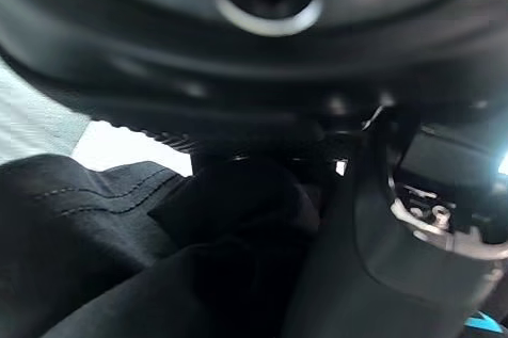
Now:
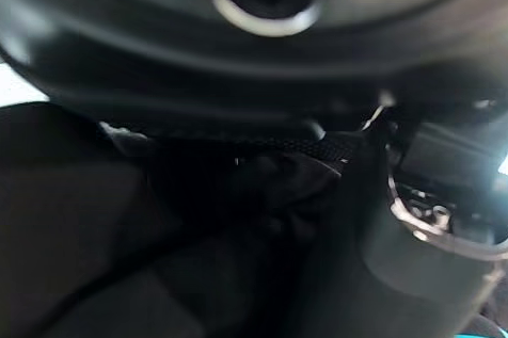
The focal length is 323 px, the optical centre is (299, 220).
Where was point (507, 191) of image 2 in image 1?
on the gripper
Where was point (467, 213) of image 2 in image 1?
on the gripper
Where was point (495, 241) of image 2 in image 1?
on the gripper
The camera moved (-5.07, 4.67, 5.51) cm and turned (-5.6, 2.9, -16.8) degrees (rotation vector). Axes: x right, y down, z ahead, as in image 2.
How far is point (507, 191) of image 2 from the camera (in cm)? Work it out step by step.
In image 1: it moves with the camera, so can't triangulate
Depth ≈ 6.5 cm
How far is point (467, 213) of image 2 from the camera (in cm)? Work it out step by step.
In image 1: it moves with the camera, so can't triangulate
Depth ≈ 6.5 cm
